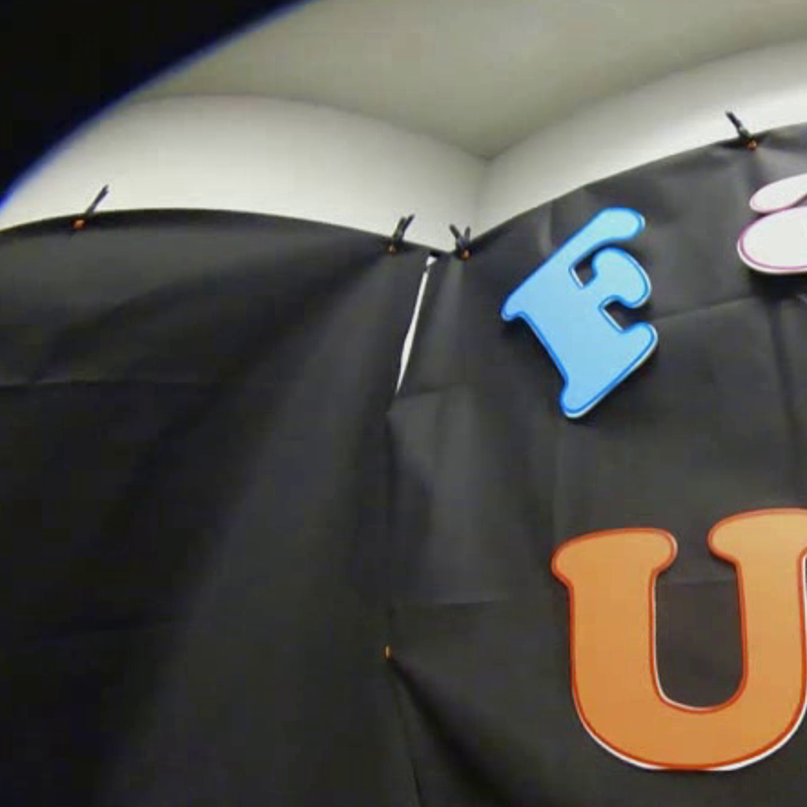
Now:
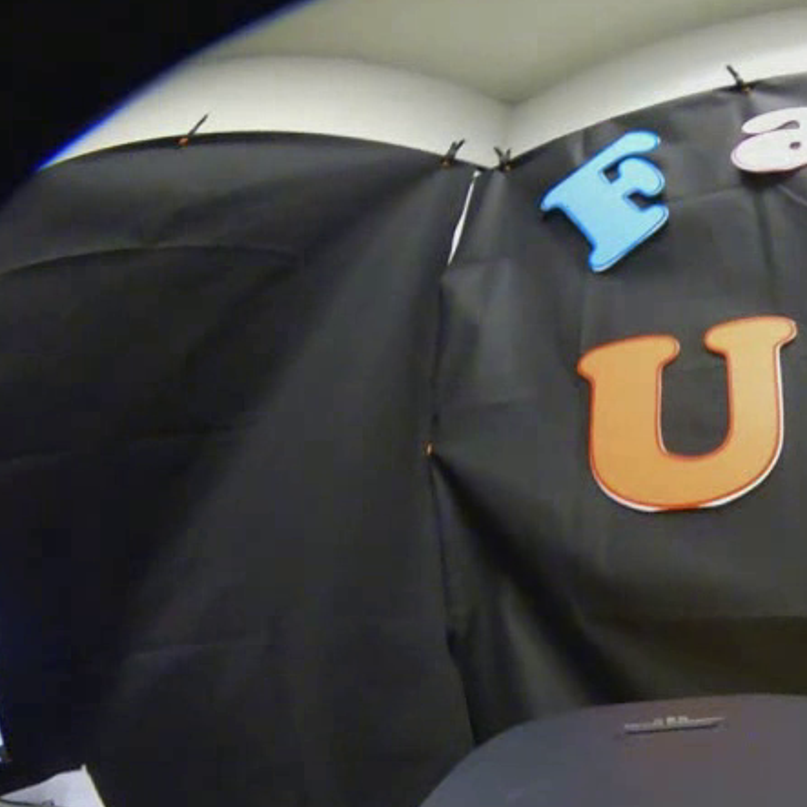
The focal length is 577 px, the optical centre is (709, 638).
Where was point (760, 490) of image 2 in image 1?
[781, 755]
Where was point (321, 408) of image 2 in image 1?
[256, 600]
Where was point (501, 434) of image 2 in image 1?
[467, 641]
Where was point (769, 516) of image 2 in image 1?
[792, 785]
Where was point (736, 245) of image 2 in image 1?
[747, 391]
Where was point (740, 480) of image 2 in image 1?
[757, 741]
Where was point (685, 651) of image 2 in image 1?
out of view
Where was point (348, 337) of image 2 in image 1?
[280, 503]
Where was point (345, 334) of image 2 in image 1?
[276, 498]
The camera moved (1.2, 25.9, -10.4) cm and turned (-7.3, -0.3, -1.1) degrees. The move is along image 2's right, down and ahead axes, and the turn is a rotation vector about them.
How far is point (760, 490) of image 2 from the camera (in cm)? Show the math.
In image 1: (781, 755)
Lens distortion: too large to triangulate
Depth by eye: about 67.9 cm
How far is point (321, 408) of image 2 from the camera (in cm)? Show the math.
In image 1: (256, 600)
Lens distortion: too large to triangulate
Depth by eye: about 67.5 cm
